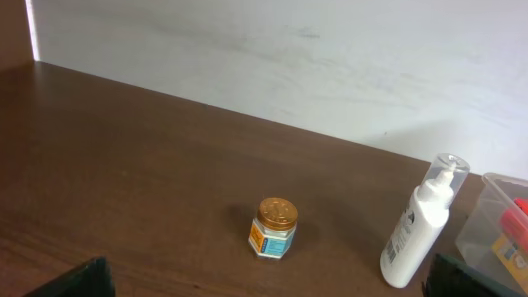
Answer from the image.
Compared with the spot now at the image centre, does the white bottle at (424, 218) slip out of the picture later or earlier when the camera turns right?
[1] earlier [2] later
2

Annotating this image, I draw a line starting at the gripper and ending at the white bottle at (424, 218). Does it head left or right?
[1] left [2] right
2

